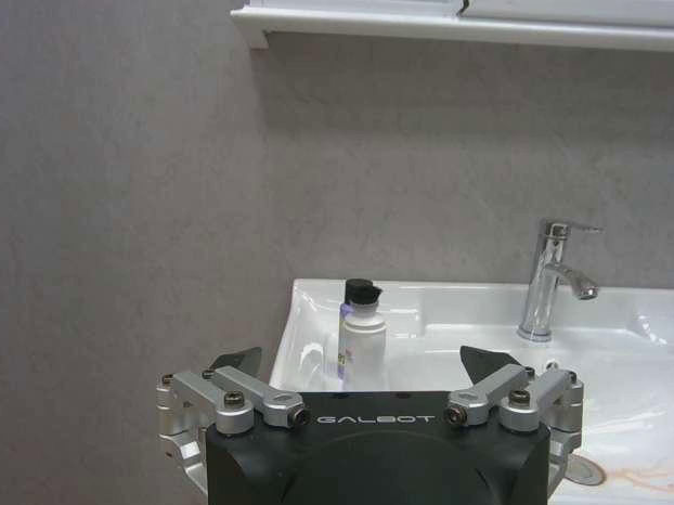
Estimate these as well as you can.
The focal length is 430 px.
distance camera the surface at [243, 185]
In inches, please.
Roughly 27.4 in from the viewpoint.
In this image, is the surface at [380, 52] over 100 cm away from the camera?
No
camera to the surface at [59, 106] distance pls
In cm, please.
67.0 cm or so.
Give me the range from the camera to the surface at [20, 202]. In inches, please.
It's about 27.4 in away.
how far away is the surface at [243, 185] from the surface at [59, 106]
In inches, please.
About 12.2 in.
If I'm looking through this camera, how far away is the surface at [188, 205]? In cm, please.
Roughly 70.2 cm from the viewpoint.
